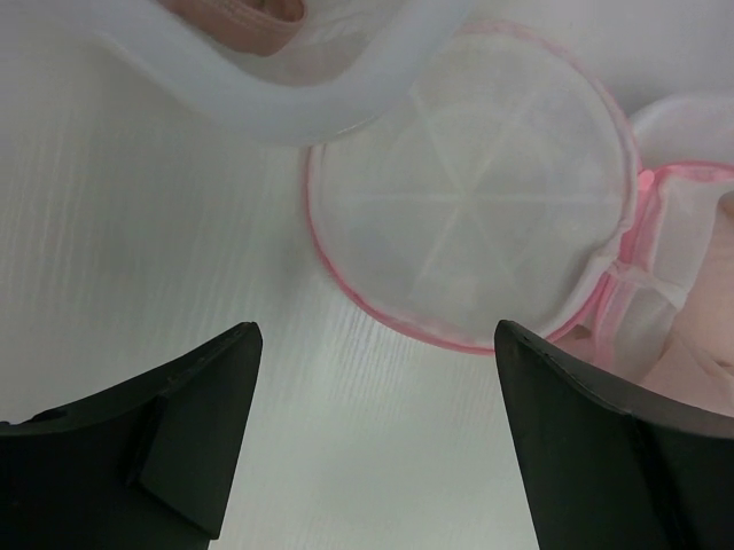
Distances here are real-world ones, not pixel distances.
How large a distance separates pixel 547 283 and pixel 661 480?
0.200m

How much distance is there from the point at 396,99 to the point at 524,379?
0.264 ft

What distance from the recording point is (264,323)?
21.7 centimetres

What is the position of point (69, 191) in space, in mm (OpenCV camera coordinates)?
(-124, -34, 181)

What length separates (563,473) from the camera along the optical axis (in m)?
0.094

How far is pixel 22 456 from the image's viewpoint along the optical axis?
5.1 cm

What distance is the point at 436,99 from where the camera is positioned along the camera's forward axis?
0.226m

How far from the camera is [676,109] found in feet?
0.900

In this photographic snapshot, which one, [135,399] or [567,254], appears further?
[567,254]

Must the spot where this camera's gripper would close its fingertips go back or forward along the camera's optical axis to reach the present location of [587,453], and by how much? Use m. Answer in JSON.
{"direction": "back", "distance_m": 0.067}

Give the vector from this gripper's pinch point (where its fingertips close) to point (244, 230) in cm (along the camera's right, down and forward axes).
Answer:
(-6.0, -4.0, 5.8)

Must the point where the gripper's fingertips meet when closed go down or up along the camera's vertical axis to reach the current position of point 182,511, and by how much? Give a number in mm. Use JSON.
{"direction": "down", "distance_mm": 30}

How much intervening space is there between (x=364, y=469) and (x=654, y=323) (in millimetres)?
174

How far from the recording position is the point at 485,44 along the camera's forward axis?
0.229m

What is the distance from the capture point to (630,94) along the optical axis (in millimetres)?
265

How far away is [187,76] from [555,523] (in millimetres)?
127

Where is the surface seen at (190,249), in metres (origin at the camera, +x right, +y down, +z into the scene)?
(-0.082, -0.012, 0.201)

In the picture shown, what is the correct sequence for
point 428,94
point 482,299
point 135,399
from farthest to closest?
point 482,299, point 428,94, point 135,399

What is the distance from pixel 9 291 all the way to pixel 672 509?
225 millimetres

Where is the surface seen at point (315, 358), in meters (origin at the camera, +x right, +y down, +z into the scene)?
(-0.029, 0.042, 0.229)

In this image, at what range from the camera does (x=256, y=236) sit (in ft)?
0.685

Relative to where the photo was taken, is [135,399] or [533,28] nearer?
[135,399]

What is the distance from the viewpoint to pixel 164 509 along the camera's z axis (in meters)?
0.084

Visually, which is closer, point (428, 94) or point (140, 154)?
point (140, 154)

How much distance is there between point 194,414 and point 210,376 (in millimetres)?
11

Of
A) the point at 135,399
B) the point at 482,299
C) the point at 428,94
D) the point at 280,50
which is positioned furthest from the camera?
the point at 482,299

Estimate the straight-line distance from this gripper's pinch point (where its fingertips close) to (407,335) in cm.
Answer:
9.4
